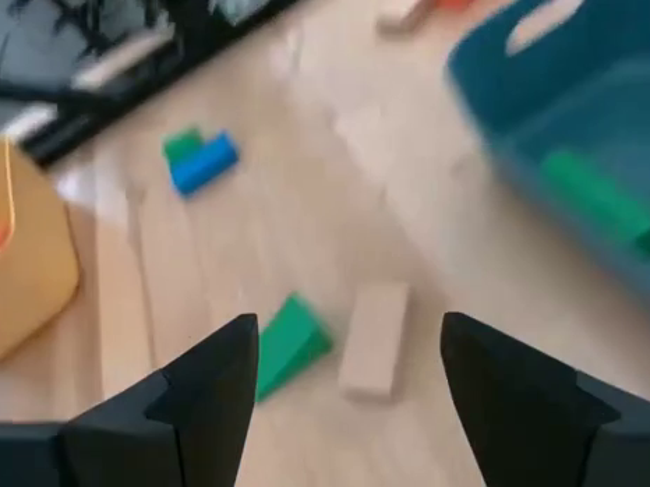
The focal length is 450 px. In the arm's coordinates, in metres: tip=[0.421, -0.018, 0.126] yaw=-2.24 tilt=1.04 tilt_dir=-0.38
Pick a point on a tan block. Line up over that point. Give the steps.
Tan block: pixel (373, 359)
Going straight down, the gripper lands at: (449, 441)
Offset right in the picture: about -0.029 m
Offset up in the picture: about 0.040 m
Picture right, in the arm's axes = (cos(yaw), sin(yaw)) = (cos(-2.24), sin(-2.24)) = (-0.620, -0.784)
Picture up, in the arm's axes = (-sin(yaw), cos(yaw)) = (0.784, -0.620)
Move = offset right * picture right + offset up * picture up = -0.029 * (-0.620, -0.784) + 0.040 * (0.784, -0.620) = (0.049, -0.002) m
Target = tip + move = (0.421, -0.018) + (0.049, -0.002) = (0.470, -0.020) m
Distance to move = sqrt(0.049^2 + (-0.002)^2) = 0.049 m
Lined up to begin with (within 0.02 m)? 0.049 >= 0.02, so no
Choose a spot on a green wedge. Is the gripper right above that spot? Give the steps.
Green wedge: pixel (290, 346)
Going straight down, the gripper lands at: (449, 441)
Offset right in the picture: about -0.073 m
Offset up in the picture: about 0.052 m
Picture right, in the arm's axes = (cos(yaw), sin(yaw)) = (cos(-2.24), sin(-2.24)) = (-0.620, -0.784)
Picture up, in the arm's axes = (-sin(yaw), cos(yaw)) = (0.784, -0.620)
Move = offset right * picture right + offset up * picture up = -0.073 * (-0.620, -0.784) + 0.052 * (0.784, -0.620) = (0.086, 0.025) m
Target = tip + move = (0.421, -0.018) + (0.086, 0.025) = (0.507, 0.007) m
Distance to move = sqrt(0.086^2 + 0.025^2) = 0.090 m
Lined up (within 0.02 m)? 0.090 >= 0.02, so no
